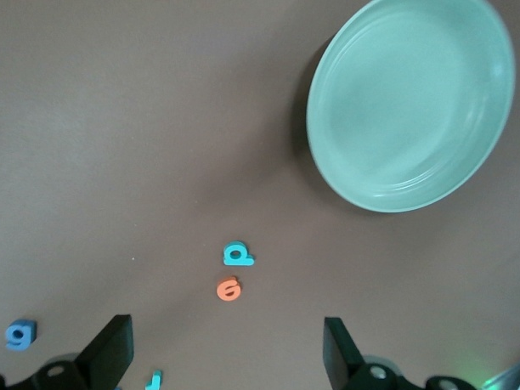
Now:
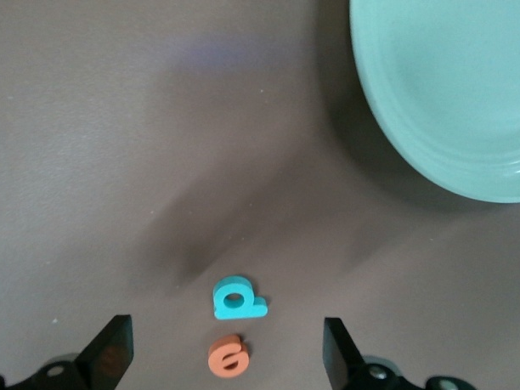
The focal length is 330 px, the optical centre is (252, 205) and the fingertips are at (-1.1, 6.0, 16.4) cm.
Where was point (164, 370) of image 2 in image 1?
[190, 293]
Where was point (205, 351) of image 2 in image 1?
[215, 283]
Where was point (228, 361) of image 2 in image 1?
[228, 290]
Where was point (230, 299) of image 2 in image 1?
[233, 253]
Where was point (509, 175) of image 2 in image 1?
[390, 196]
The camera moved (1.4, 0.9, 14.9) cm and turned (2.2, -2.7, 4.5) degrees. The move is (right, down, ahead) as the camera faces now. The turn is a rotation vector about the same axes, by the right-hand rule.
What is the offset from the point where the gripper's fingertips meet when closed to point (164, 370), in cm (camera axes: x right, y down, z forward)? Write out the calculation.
In image 1: (190, 293)
Lens distortion: small
With the camera's turn undone = (190, 293) rotated by (-2.2, 2.7, -4.5) degrees = (213, 310)
Parallax in y = 310 - 370 = -60 px
Pixels from centre = 310 - 205 = 105 px
Depth = (focal length * move down - pixels from centre * move ahead) / parallax = (330 * 0.9 - 105 * 14.9) / (-60) = (297 - 1564.5) / (-60) = -1267.5 / (-60) = 21.1 cm
Right of the camera = (x - centre x) * depth / focal length = (164 - 252) * 21.1 / 330 = -5.6 cm
Down from the camera = (y - centre y) * depth / focal length = (370 - 205) * 21.1 / 330 = 10.6 cm
From the fingertips = (right, down, depth) - fingertips = (-5.6, 10.6, 21.1) - (-1.1, 6.0, 16.4) = (-4.5, 4.6, 4.7) cm
Between the fingers? no
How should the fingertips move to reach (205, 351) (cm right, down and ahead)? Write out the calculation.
In image 1: (215, 283)
Lens distortion: small
With the camera's turn undone = (215, 283) rotated by (-2.2, 2.7, -4.5) degrees = (237, 298)
Parallax in y = 298 - 351 = -53 px
Pixels from centre = 298 - 205 = 93 px
Depth = (focal length * move down - pixels from centre * move ahead) / parallax = (330 * 0.9 - 93 * 14.9) / (-53) = (297 - 1385.7) / (-53) = -1088.7 / (-53) = 20.5 cm
Right of the camera = (x - centre x) * depth / focal length = (205 - 252) * 20.5 / 330 = -2.9 cm
Down from the camera = (y - centre y) * depth / focal length = (351 - 205) * 20.5 / 330 = 9.1 cm
From the fingertips = (right, down, depth) - fingertips = (-2.9, 9.1, 20.5) - (-1.1, 6.0, 16.4) = (-1.8, 3.1, 4.1) cm
Between the fingers? no
